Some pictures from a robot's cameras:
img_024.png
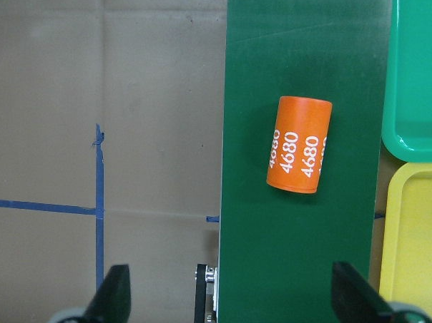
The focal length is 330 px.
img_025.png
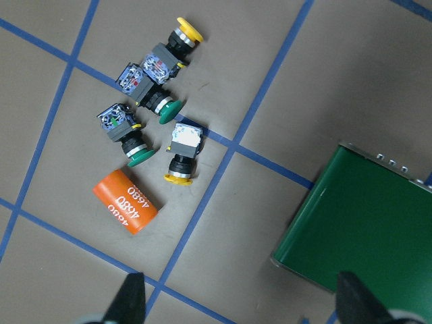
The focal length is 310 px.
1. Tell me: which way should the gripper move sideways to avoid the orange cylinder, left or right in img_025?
right
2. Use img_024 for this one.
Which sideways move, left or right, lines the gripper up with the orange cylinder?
right
